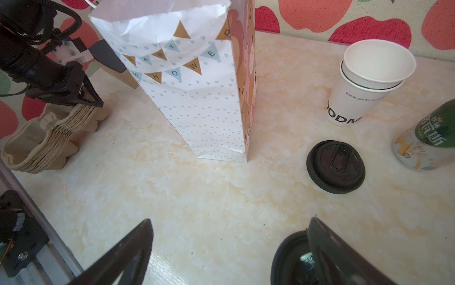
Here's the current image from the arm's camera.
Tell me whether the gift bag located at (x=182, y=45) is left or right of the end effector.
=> I'm going with left.
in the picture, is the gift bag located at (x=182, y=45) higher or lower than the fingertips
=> The gift bag located at (x=182, y=45) is higher in the picture.
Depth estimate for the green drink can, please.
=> Roughly 247 mm.
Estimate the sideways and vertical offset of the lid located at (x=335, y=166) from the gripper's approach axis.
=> Move 183 mm right and 79 mm down.
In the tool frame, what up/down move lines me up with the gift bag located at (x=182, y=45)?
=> Shift 91 mm up.
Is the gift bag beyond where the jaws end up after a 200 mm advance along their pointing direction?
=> no
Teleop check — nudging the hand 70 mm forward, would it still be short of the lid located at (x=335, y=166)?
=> yes
